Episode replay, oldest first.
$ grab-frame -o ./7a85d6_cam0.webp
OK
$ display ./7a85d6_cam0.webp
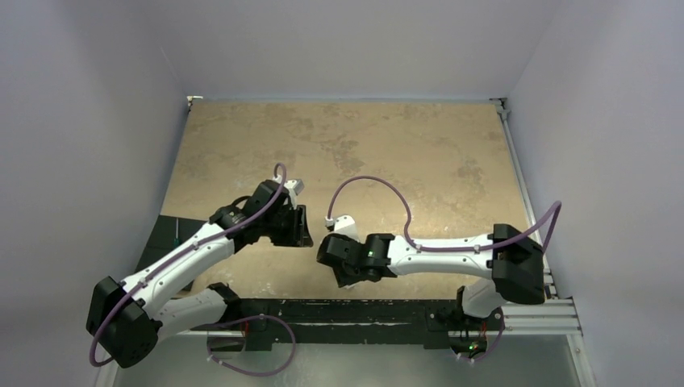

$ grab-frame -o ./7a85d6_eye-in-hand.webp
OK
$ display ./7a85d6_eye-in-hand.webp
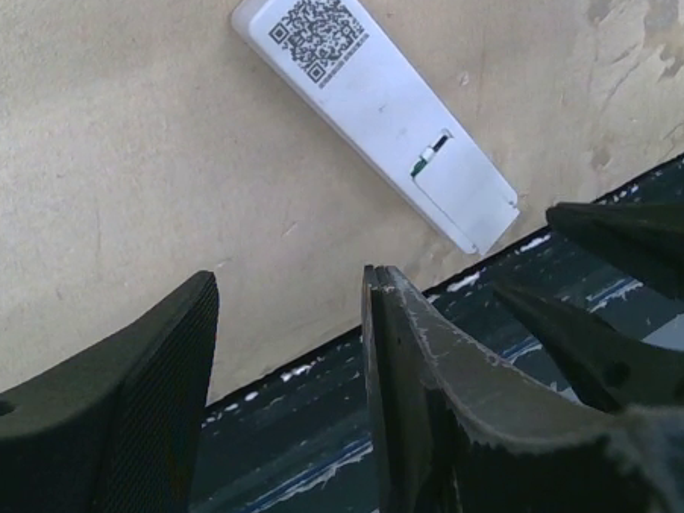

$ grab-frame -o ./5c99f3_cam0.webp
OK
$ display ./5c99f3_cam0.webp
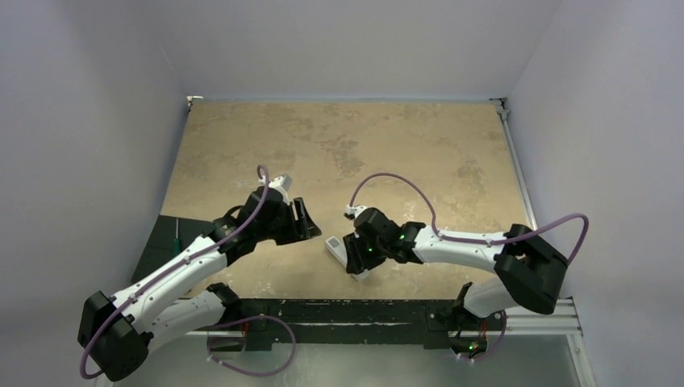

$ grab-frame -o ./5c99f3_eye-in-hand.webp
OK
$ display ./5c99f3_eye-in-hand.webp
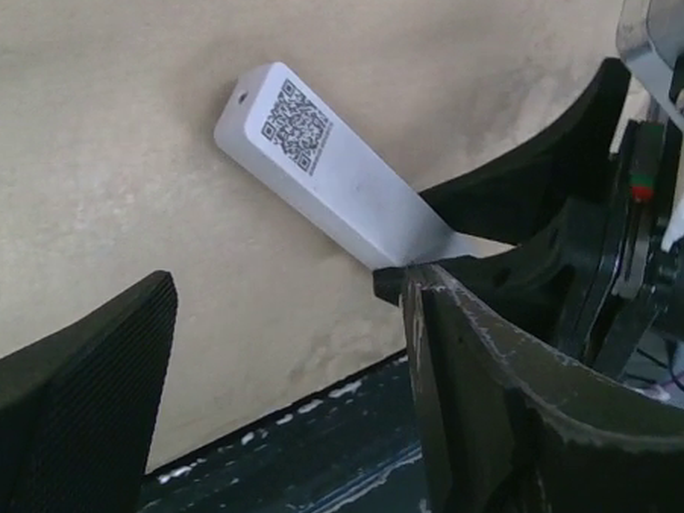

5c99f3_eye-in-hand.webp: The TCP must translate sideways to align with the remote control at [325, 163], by 0.2 in right.
